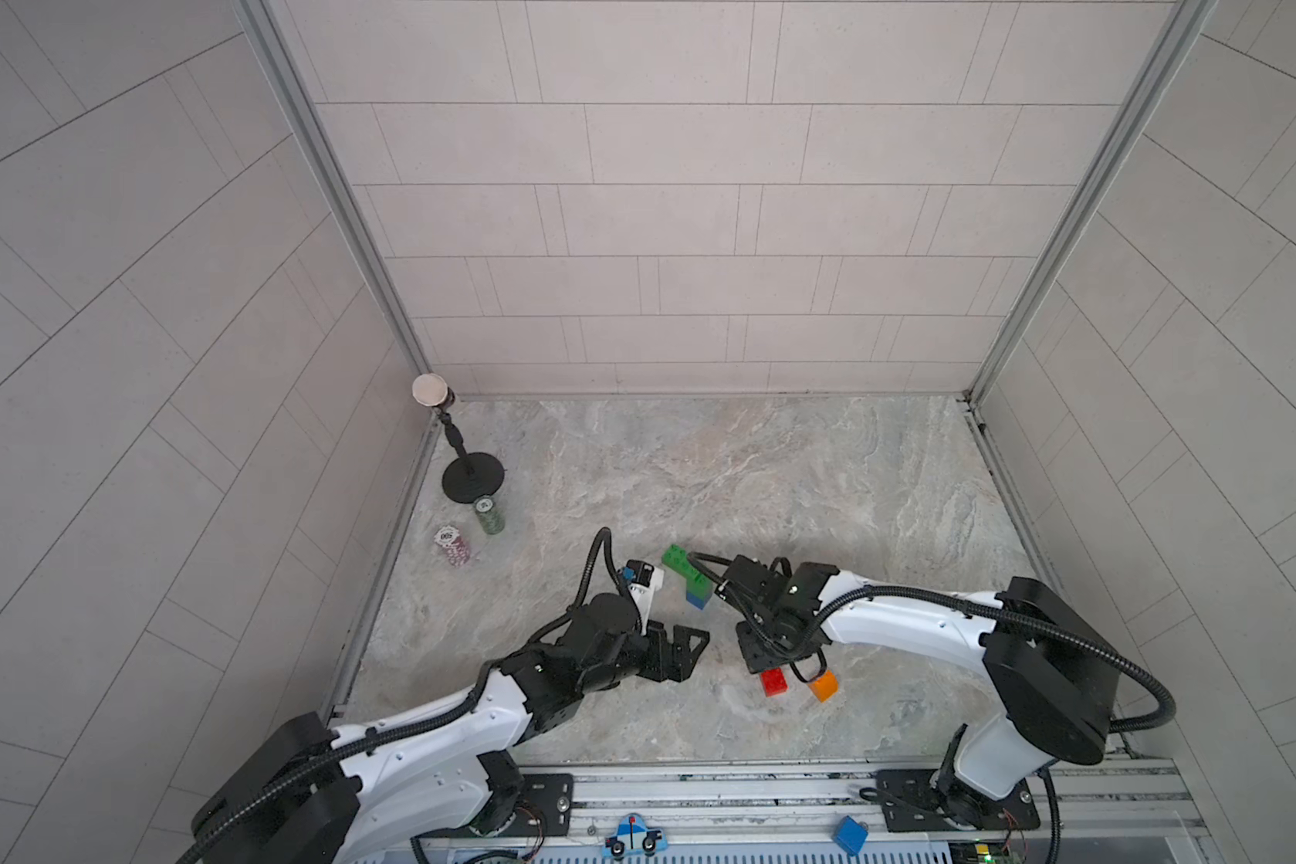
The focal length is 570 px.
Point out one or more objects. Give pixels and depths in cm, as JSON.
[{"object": "long red lego brick", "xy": [774, 683], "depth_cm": 82.1}, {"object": "long green lego brick", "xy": [674, 554], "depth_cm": 87.1}, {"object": "black microphone stand", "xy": [476, 478], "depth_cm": 106.0}, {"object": "aluminium front rail frame", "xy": [813, 824], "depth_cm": 72.8}, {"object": "pink white small cup", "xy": [456, 550], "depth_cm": 92.4}, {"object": "orange square lego brick", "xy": [827, 686], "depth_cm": 82.6}]
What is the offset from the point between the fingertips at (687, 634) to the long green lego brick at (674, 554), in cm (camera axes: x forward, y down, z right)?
6.6, -10.0, -2.0
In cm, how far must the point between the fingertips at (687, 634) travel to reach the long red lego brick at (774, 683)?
14.8
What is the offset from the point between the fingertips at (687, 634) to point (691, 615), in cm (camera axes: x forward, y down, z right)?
9.6, 0.3, 0.8
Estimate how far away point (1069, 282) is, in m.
0.979
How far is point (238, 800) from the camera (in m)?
0.415
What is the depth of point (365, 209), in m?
0.923
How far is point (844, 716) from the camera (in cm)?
81.0
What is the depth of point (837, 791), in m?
0.769
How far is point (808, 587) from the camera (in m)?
0.627
